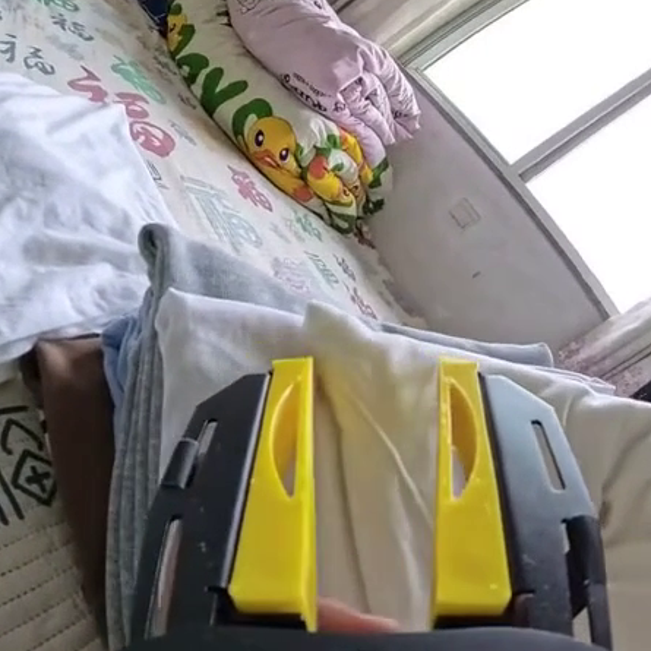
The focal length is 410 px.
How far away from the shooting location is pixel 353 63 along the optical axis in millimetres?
994

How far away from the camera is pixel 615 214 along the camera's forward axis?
138.9 cm

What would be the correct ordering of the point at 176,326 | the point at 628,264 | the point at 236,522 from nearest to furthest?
the point at 236,522, the point at 176,326, the point at 628,264

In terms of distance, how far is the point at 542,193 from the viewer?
1547mm

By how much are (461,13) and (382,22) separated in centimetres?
49.8

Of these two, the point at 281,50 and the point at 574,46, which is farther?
the point at 574,46

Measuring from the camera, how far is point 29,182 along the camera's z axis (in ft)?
1.008

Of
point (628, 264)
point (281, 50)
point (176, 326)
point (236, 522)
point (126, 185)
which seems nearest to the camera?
point (236, 522)

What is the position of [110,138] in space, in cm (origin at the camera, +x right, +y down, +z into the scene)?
(-27.2, -23.3, 45.4)

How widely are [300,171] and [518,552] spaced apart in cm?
115.6

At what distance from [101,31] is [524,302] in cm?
152.6

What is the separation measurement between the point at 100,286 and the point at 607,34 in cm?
233.3

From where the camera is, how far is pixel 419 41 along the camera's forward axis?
5.644 feet

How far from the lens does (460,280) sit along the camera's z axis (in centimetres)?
146.2

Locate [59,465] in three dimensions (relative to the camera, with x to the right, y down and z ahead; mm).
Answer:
(-175, 87, 229)

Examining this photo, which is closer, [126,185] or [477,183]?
[126,185]

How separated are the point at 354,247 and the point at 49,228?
116.4 centimetres

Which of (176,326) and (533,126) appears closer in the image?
(176,326)

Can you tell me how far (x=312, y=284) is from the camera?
0.853 meters

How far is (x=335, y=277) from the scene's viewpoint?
102.7cm

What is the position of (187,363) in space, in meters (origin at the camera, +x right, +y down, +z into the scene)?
(-0.067, 0.018, 0.196)

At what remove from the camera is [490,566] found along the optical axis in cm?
6.0

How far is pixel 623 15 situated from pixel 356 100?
1.675 metres
